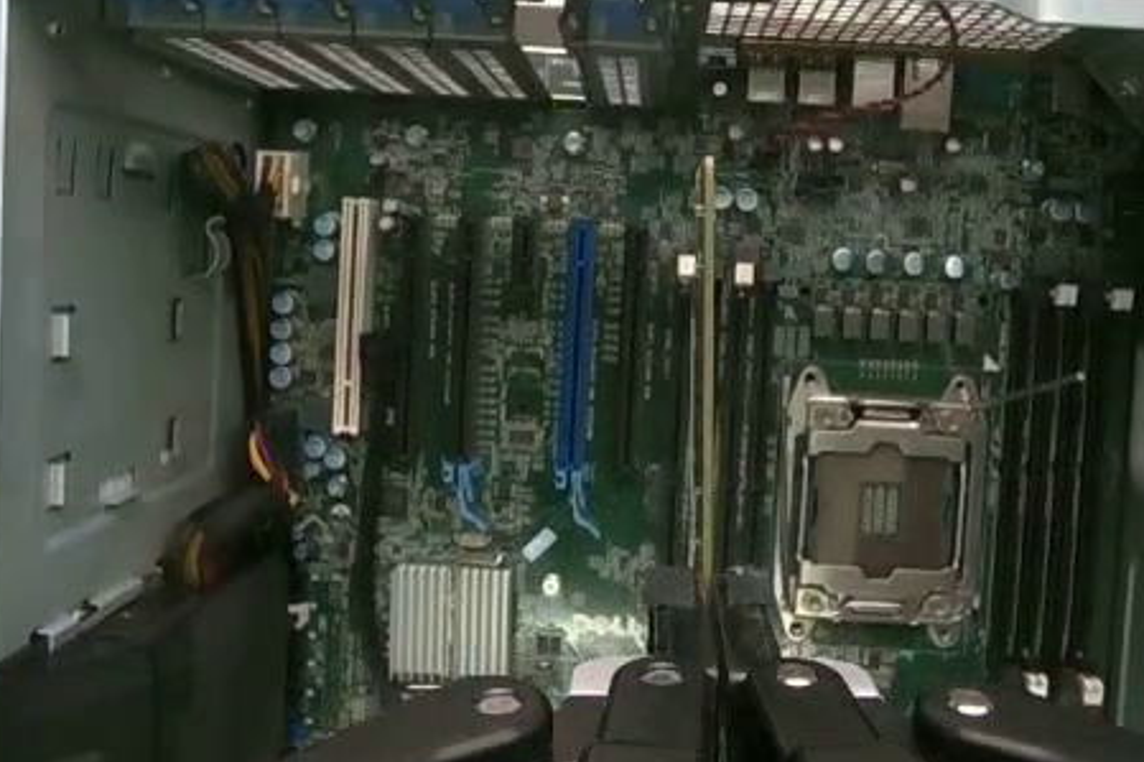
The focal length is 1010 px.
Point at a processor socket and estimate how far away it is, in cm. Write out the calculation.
Position in the image: (885, 470)
Opposite edges: (874, 623), (889, 397)
Size in the image = sqrt((889 - 874)**2 + (623 - 397)**2) = 226 px
Actual size ~ 8.5 cm
Distance = focal length * actual size / size in the image = 1010 * 8.5 / 226 = 38.0 cm
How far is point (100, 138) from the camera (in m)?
0.269
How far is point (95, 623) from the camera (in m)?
0.271
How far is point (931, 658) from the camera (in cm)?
37.8
